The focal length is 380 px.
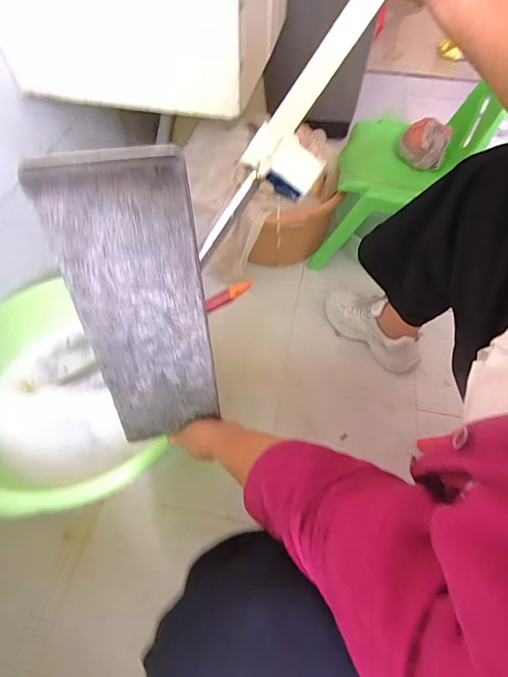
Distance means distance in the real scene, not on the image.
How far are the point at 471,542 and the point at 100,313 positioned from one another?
40.7cm

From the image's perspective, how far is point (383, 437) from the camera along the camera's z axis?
2.669 feet

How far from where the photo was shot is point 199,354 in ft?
1.670

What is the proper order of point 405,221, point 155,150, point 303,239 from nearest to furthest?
point 155,150, point 405,221, point 303,239

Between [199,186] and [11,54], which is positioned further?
[199,186]

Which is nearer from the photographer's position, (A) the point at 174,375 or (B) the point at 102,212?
(B) the point at 102,212

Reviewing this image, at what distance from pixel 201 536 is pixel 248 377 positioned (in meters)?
0.335

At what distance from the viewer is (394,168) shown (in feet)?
3.050

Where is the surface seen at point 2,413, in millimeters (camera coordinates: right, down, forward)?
(-448, 134, 680)

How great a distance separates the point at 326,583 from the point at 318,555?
0.054 ft

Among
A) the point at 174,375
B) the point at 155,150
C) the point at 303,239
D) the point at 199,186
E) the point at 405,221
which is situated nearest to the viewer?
the point at 155,150

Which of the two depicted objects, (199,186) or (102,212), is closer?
(102,212)

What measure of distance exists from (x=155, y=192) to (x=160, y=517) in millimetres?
589

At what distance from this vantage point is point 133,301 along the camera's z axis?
438mm

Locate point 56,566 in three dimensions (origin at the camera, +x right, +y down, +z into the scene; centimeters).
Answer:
(-35.8, 41.5, 69.3)

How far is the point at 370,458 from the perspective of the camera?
0.782 m

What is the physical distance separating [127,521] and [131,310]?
48.0 centimetres

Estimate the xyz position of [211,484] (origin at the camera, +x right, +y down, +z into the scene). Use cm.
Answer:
(-8.3, 28.2, 73.8)

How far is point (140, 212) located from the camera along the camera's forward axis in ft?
1.233

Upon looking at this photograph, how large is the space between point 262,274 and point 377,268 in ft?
1.256

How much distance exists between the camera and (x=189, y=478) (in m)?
0.744

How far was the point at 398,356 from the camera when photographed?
2.777ft

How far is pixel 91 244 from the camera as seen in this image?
1.274 feet
